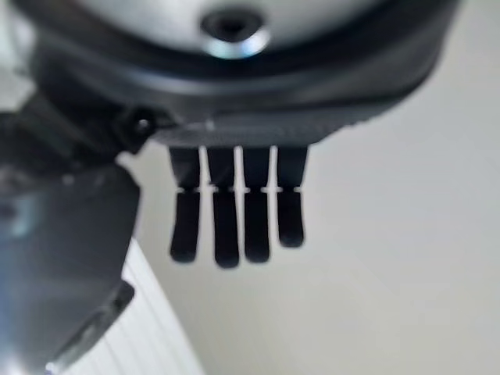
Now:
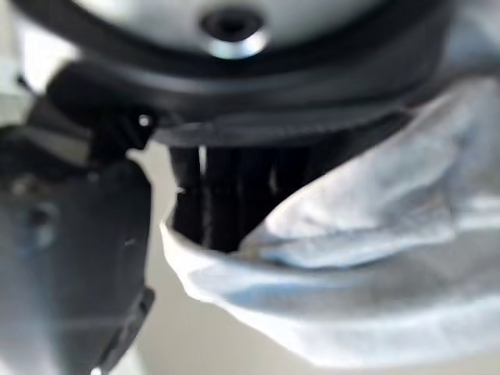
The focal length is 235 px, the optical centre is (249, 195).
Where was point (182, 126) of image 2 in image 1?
on the gripper
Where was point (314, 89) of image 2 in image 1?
on the gripper
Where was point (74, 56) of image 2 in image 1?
moved
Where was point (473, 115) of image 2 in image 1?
out of view
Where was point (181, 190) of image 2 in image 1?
on the gripper
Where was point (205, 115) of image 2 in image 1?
on the gripper
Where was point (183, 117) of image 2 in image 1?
on the gripper
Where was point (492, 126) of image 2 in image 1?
out of view
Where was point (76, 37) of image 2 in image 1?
on the gripper
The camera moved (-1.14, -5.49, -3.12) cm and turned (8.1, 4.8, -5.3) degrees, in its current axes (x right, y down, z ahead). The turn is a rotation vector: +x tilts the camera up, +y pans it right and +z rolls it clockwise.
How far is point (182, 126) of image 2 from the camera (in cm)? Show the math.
Same point in image 1: it moves with the camera, so can't triangulate
Depth by eye: about 6.6 cm
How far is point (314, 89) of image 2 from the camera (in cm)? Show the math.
Same point in image 1: it moves with the camera, so can't triangulate
Depth by eye: about 5.5 cm
